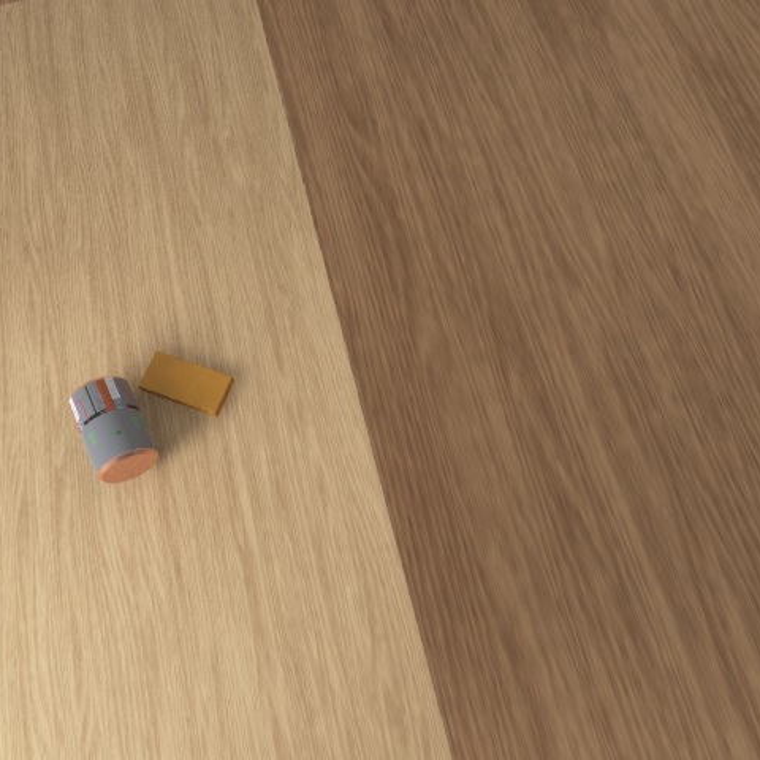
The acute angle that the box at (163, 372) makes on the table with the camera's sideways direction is 20°.
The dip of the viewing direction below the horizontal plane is 67°.
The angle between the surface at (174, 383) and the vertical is 90°.
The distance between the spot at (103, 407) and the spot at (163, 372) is 4 inches.
